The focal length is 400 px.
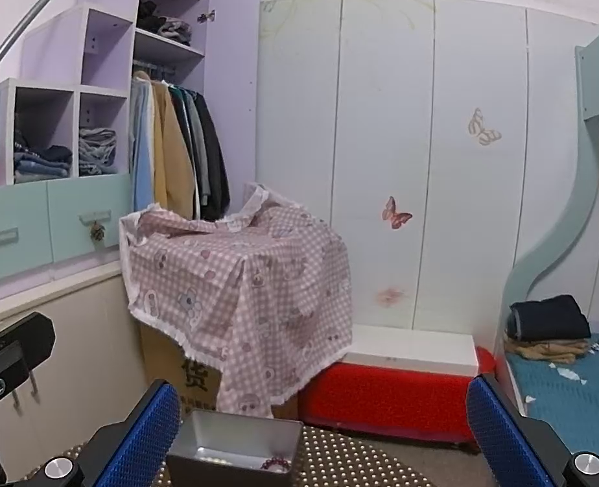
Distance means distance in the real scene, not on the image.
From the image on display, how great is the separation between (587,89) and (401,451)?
1.648 m

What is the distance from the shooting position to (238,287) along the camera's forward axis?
104.8 centimetres

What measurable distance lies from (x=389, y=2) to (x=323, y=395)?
5.516 feet

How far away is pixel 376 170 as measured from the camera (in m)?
1.648

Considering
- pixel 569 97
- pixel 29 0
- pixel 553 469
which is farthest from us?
pixel 569 97

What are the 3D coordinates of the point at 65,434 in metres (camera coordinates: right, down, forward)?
(-0.692, 0.534, 0.925)

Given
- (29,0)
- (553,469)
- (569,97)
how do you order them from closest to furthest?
(553,469), (29,0), (569,97)

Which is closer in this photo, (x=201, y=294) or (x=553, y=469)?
(x=553, y=469)

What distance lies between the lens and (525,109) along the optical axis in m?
1.396

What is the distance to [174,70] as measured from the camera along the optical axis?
174.0 centimetres

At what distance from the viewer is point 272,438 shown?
450mm

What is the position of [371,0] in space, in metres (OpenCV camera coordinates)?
(0.302, -1.081, 1.520)

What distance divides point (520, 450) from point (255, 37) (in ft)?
6.112

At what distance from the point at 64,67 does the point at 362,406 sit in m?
1.628

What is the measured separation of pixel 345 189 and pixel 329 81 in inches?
19.05

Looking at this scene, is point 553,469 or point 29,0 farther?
point 29,0

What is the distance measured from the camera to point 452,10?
4.659 ft

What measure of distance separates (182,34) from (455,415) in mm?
1981

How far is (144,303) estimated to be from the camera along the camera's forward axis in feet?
3.833

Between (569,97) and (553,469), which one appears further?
(569,97)

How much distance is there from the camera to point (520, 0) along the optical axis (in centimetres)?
131.0

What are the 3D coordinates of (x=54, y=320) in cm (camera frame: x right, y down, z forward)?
(-67.0, 19.2, 92.7)

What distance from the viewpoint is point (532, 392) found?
3.452 ft
